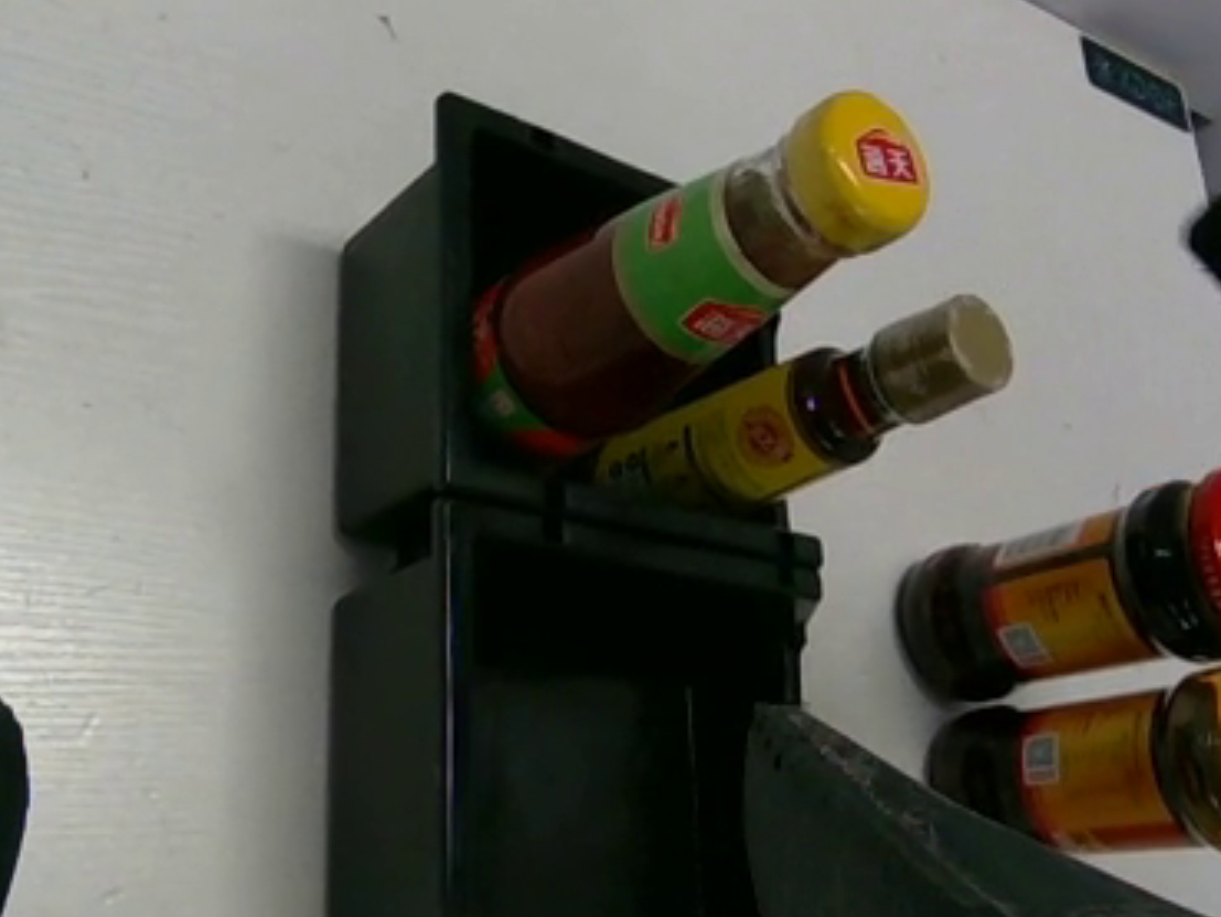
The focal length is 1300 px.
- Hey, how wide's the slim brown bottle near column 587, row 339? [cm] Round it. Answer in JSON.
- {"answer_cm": 4}
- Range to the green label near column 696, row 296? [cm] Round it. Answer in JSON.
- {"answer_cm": 30}
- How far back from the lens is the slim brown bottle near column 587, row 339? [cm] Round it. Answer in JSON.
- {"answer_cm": 32}
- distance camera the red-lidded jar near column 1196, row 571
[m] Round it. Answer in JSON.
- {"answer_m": 0.44}
